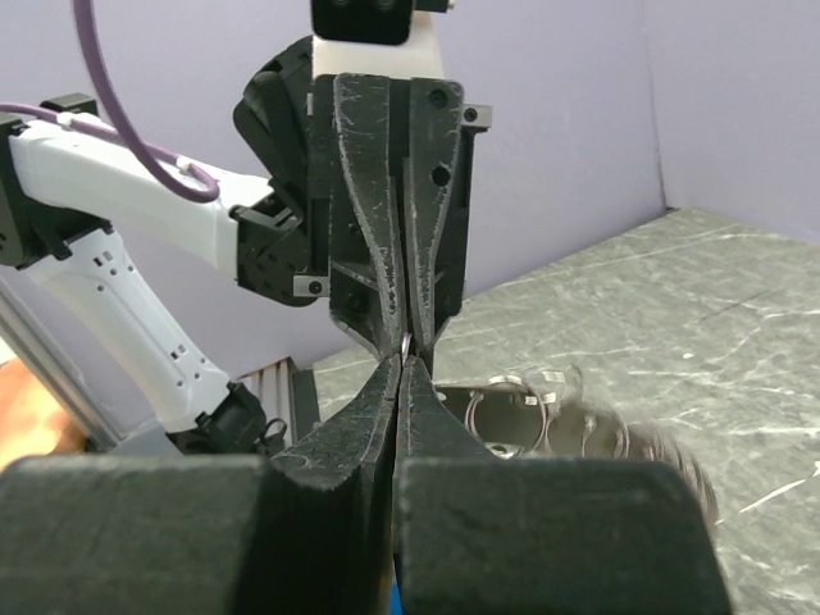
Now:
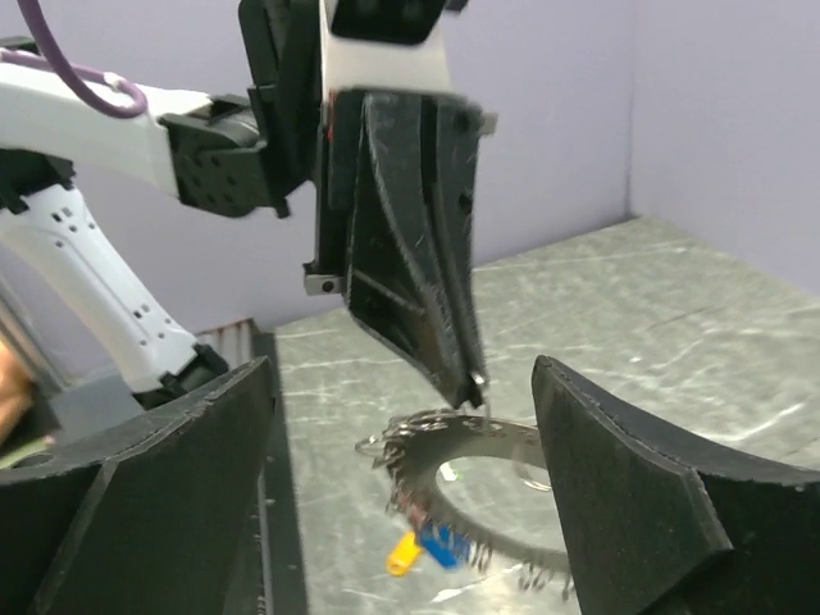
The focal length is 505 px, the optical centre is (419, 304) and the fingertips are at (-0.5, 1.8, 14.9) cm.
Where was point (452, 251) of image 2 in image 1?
[416, 218]
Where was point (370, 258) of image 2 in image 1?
[345, 249]
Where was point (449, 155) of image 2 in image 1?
[423, 130]
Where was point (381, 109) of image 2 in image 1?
[346, 84]
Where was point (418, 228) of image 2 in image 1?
[379, 196]
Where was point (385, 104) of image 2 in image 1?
[350, 78]
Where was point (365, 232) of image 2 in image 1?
[343, 219]
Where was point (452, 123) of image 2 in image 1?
[428, 98]
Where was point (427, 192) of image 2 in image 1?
[395, 164]
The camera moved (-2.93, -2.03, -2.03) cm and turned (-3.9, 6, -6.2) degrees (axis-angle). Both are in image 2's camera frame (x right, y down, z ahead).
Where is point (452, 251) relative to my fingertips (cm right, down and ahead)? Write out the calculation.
Same point in image 1: (416, 218)
Lens distortion: small
With the camera's turn undone = (416, 218) rotated by (3.9, -6, 6.2) degrees = (374, 179)
Shift in x = 374 - 452 = -78 px
Pixels from centre = 374 - 419 = -45 px
Depth = (focal length * move right - pixels from centre * move ahead) / shift = (505 * (-2.93) - (-45) * (-2.03)) / (-78) = (-1479.65 - 91.35) / (-78) = -1571 / (-78) = 20.1 cm
Right of the camera = (x - centre x) * depth / focal length = (452 - 419) * 20.1 / 505 = 1.3 cm
Down from the camera = (y - centre y) * depth / focal length = (251 - 304) * 20.1 / 505 = -2.1 cm
Offset = (right, down, depth) - fingertips = (1.3, -2.1, 20.1) - (-0.5, 1.8, 14.9) = (1.8, -3.9, 5.2) cm
Between the fingers? no
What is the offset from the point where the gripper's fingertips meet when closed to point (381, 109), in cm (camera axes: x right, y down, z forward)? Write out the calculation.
Same point in image 1: (346, 84)
Lens distortion: small
With the camera's turn undone = (346, 84) rotated by (3.9, -6, 6.2) degrees = (315, 27)
Shift in y = 27 - 109 = -82 px
Pixels from centre = 27 - 304 = -277 px
Depth = (focal length * move down - pixels from centre * move ahead) / shift = (505 * (-2.03) - (-277) * (-2.03)) / (-82) = (-1025.15 - 562.31) / (-82) = -1587.46 / (-82) = 19.4 cm
Right of the camera = (x - centre x) * depth / focal length = (381 - 419) * 19.4 / 505 = -1.5 cm
Down from the camera = (y - centre y) * depth / focal length = (109 - 304) * 19.4 / 505 = -7.5 cm
Offset = (right, down, depth) - fingertips = (-1.5, -7.5, 19.4) - (-0.5, 1.8, 14.9) = (-1.0, -9.3, 4.5) cm
Between the fingers? no
